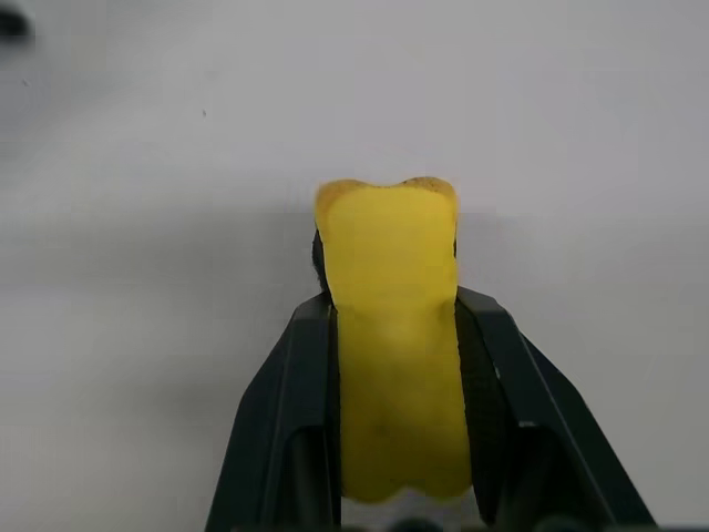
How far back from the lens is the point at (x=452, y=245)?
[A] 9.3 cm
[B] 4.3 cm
[A]
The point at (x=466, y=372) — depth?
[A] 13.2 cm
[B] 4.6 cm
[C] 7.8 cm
[C]
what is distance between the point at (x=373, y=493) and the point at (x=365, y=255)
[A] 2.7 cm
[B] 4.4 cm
[B]
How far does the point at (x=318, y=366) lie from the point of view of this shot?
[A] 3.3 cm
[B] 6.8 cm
[B]
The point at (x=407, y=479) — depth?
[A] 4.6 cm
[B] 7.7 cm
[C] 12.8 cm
[B]
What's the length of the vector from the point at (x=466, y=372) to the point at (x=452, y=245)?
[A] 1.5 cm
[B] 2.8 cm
[B]
